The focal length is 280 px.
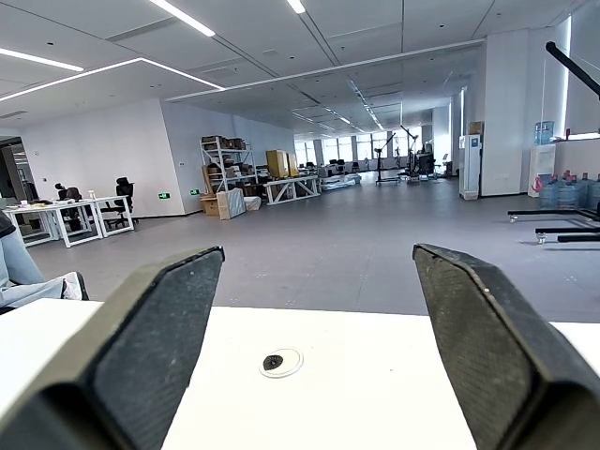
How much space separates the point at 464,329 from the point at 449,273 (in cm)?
1.5

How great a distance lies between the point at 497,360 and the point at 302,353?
356 mm

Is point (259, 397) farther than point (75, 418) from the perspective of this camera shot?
Yes

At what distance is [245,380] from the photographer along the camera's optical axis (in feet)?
1.15

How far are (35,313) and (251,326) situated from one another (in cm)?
51.2

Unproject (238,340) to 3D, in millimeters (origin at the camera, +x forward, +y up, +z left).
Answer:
(431, -154, 108)

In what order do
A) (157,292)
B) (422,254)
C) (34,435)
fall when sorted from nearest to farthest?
1. (34,435)
2. (157,292)
3. (422,254)

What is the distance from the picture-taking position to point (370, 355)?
14.48 inches

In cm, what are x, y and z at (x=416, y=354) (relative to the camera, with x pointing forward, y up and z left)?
(36.0, -14.6, -13.5)

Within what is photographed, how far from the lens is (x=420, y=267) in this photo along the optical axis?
0.10 m

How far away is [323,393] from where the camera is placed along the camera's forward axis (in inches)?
12.53

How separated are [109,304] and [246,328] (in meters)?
0.43

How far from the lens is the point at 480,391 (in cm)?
6.5

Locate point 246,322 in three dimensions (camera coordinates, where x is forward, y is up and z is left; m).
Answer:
(0.480, -0.140, 0.108)

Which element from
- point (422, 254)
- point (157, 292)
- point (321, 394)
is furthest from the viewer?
point (321, 394)

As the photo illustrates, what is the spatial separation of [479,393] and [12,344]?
718mm

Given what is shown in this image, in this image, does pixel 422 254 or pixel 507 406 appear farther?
pixel 422 254

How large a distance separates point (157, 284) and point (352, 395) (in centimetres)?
30.4

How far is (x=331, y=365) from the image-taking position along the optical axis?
14.18 inches

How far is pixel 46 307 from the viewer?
0.64 meters

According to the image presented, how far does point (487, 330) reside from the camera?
0.06 m

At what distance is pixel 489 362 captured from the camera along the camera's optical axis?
0.06 meters
